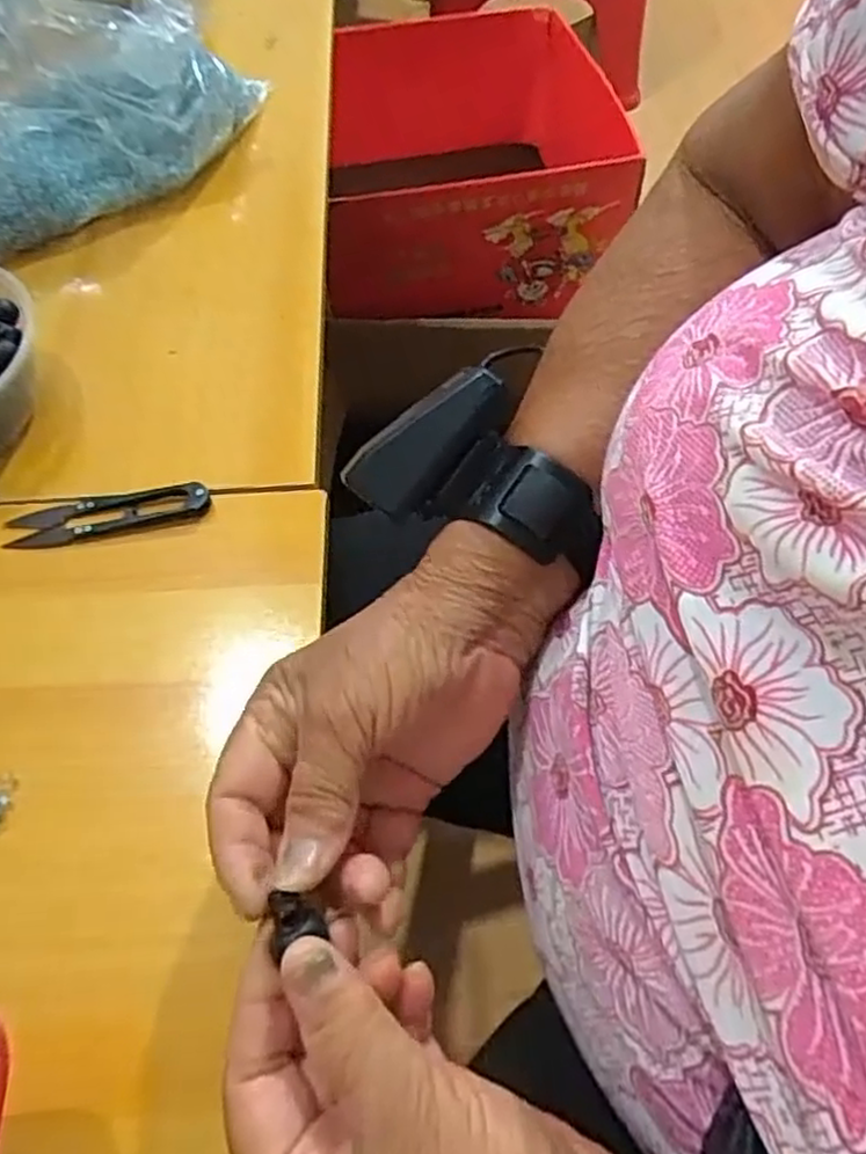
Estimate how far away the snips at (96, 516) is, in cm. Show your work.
Opposite edges: (7, 541), (212, 501)
Physical size ≈ 10.7 cm
Size in pixels = sqrt((212 - 7)^2 + (541 - 501)^2) = 209 px
Focal length ≈ 810 px
Distance = focal length * physical size / size in pixels = 810 * 10.7 / 209 = 41.5 cm
